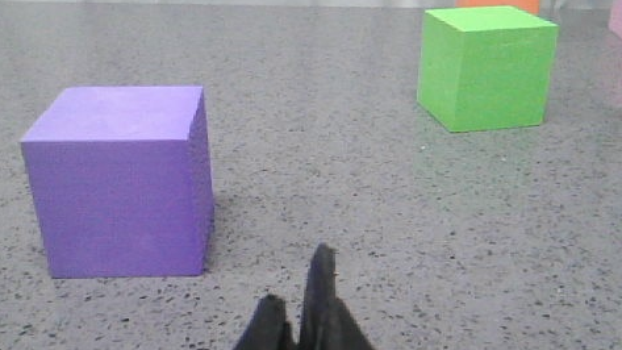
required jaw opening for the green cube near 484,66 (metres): 0.08
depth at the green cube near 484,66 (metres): 0.38
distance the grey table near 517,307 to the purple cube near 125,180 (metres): 0.15
